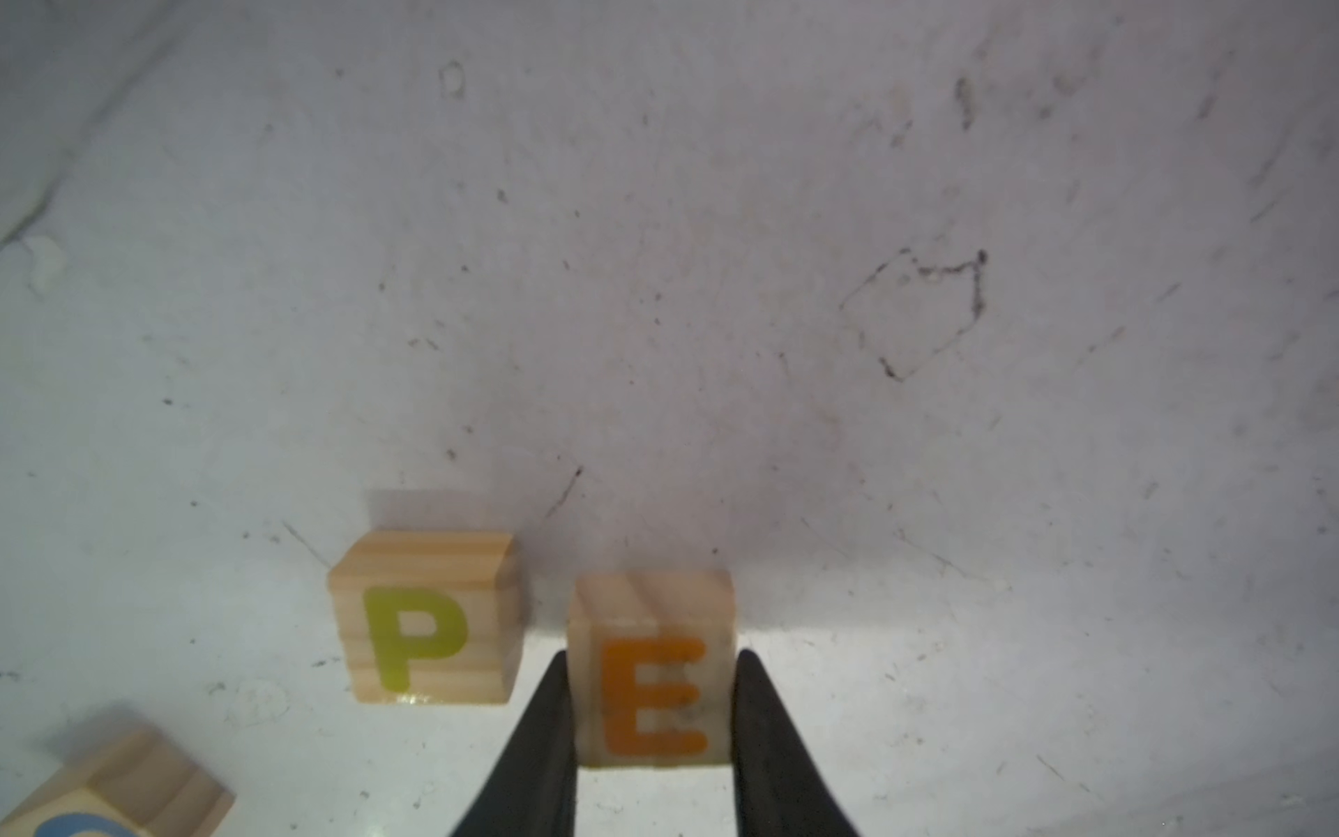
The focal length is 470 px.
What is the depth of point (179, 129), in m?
0.07
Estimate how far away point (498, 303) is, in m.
0.08
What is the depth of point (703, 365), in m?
0.09
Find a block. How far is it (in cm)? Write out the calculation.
Location: (648, 623)
Endpoints: (568, 669), (734, 669)
Span in pixels = 734 - 568 = 166 px
Actual span ≈ 2.9 cm
Distance = focal length * actual span / span in pixels = 470 * 2.9 / 166 = 8.2 cm
